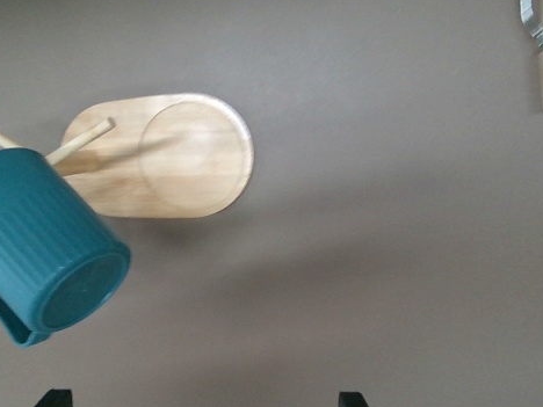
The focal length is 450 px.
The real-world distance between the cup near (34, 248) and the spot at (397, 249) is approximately 39.4 centimetres.
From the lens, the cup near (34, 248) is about 25.0 centimetres away.
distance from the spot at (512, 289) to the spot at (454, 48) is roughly 27.7 centimetres
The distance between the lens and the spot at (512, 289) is 53.2 centimetres.
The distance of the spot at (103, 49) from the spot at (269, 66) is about 18.4 centimetres.
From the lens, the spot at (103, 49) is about 49.2 centimetres away.
